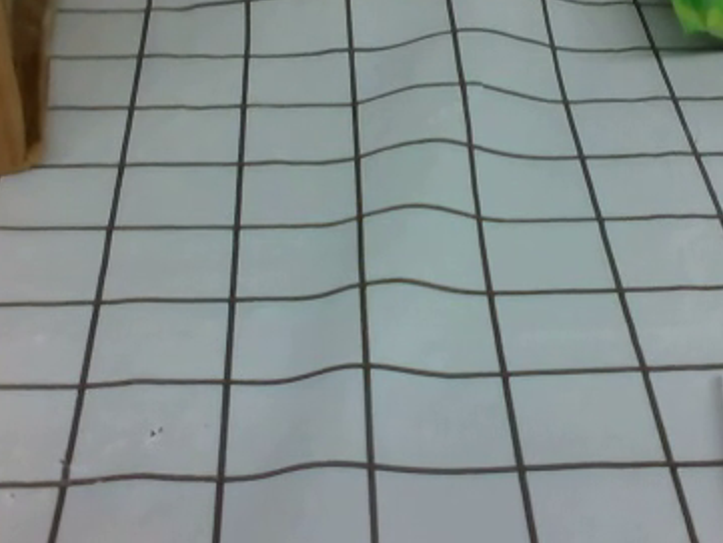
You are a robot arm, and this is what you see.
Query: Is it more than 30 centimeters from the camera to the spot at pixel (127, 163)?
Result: yes
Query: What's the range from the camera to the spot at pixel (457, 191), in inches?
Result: I'd say 20.3 inches.
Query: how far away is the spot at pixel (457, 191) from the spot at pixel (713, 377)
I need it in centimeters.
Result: Straight line: 13.4 centimeters.
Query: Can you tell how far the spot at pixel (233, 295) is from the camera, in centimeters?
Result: The spot at pixel (233, 295) sits about 46.9 centimeters away.
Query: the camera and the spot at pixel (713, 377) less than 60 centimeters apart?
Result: yes
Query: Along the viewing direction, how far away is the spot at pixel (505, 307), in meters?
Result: It's about 0.466 meters away.
